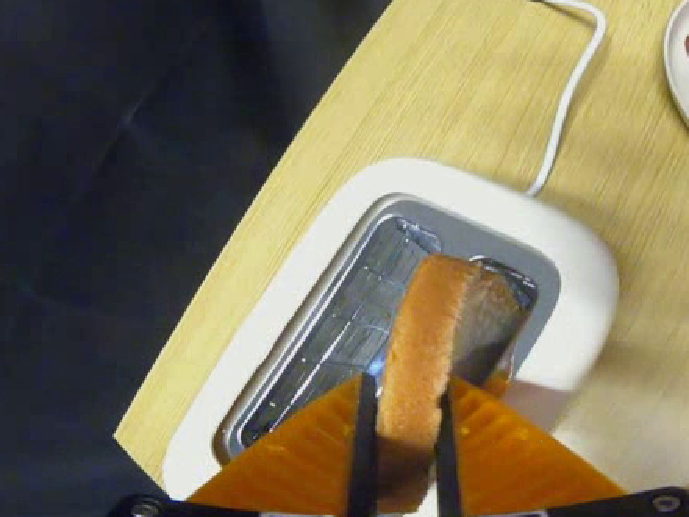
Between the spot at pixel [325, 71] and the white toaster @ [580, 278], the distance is 0.840 m.
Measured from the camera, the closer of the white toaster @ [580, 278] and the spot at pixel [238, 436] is the white toaster @ [580, 278].
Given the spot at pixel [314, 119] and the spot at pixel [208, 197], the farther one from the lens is the spot at pixel [208, 197].
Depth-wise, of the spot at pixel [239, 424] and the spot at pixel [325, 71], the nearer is the spot at pixel [239, 424].
